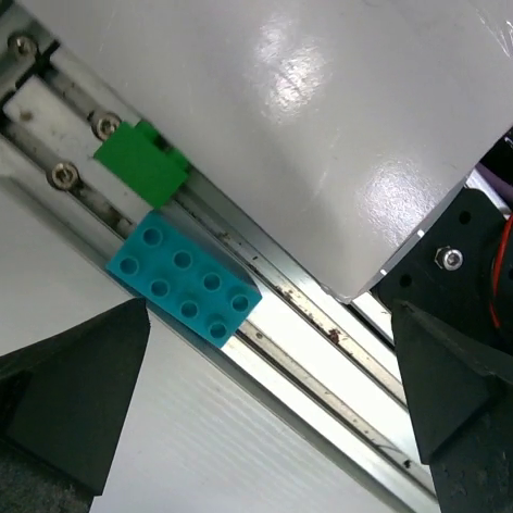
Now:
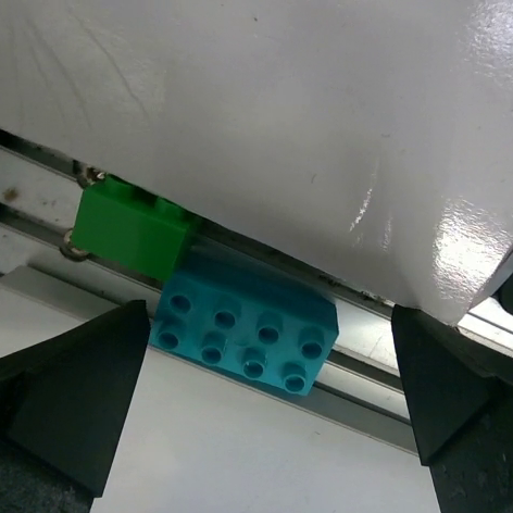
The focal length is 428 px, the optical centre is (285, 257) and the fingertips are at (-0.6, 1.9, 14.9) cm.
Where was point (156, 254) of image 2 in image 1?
[160, 186]
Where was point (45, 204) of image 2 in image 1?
[54, 134]
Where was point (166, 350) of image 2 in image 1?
[118, 276]
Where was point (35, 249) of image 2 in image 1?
[23, 167]
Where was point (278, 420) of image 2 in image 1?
[187, 367]
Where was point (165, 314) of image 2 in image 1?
[135, 242]
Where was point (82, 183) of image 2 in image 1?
[94, 129]
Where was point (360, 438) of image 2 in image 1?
[252, 402]
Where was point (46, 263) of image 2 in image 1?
[28, 183]
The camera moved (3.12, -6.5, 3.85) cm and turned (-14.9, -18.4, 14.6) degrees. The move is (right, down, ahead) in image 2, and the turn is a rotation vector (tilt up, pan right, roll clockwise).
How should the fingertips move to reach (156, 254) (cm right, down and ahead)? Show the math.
In image 1: (160, 186)
Lens distortion: small
Corrected for the turn = (160, 186) rotated by (14.9, 18.4, -14.6) degrees = (268, 89)
Parallax in y = 89 - 254 = -165 px
Pixels from centre = 89 - 257 = -168 px
Depth = (focal length · move down - pixels from centre · move ahead) / parallax = (428 · (-6.5) - (-168) · 3.85) / (-165) = (-2782 - (-646.8)) / (-165) = -2135.2 / (-165) = 12.9 cm
Right of the camera = (x - centre x) · depth / focal length = (156 - 285) · 12.9 / 428 = -3.9 cm
Down from the camera = (y - centre y) · depth / focal length = (254 - 257) · 12.9 / 428 = -0.1 cm
Offset = (right, down, depth) - fingertips = (-3.9, -0.1, 12.9) - (-0.6, 1.9, 14.9) = (-3.3, -2.0, -2.0) cm
Between the fingers? no
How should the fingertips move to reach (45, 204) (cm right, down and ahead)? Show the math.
In image 1: (54, 134)
Lens distortion: small
Corrected for the turn = (54, 134) rotated by (14.9, 18.4, -14.6) degrees = (161, 72)
Parallax in y = 72 - 204 = -132 px
Pixels from centre = 72 - 257 = -185 px
Depth = (focal length · move down - pixels from centre · move ahead) / parallax = (428 · (-6.5) - (-185) · 3.85) / (-132) = (-2782 - (-712.25)) / (-132) = -2069.75 / (-132) = 15.7 cm
Right of the camera = (x - centre x) · depth / focal length = (45 - 285) · 15.7 / 428 = -8.8 cm
Down from the camera = (y - centre y) · depth / focal length = (204 - 257) · 15.7 / 428 = -1.9 cm
Offset = (right, down, depth) - fingertips = (-8.8, -1.9, 15.7) - (-0.6, 1.9, 14.9) = (-8.2, -3.8, 0.8) cm
Between the fingers? no
